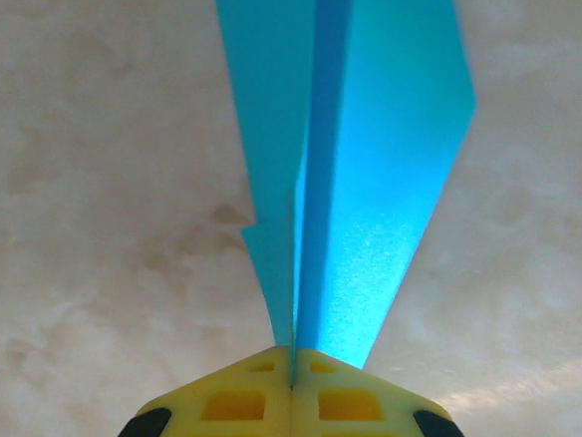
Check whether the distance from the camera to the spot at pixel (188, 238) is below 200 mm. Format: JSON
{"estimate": true}
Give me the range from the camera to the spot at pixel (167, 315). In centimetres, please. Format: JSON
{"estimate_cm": 15.8}
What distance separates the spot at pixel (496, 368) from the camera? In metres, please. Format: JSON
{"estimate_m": 0.124}
